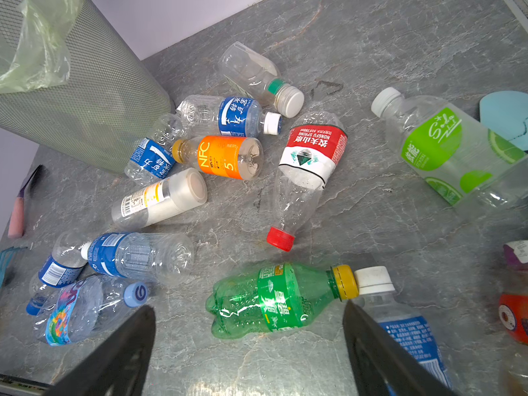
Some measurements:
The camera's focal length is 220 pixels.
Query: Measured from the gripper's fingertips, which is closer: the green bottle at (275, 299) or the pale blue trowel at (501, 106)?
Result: the green bottle
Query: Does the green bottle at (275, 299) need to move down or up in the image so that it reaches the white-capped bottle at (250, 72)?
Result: up
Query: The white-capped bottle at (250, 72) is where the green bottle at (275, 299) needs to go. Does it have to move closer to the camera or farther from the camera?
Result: farther
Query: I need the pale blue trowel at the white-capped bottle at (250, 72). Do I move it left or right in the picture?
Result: left
